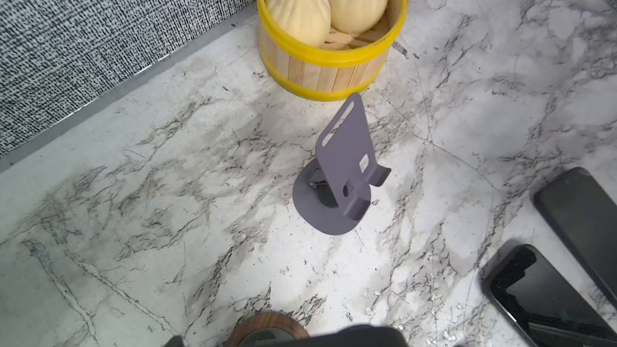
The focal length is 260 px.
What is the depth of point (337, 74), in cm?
26.9
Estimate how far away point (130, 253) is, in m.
0.259
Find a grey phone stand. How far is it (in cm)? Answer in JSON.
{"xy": [332, 182], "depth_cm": 19.7}
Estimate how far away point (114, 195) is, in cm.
27.4
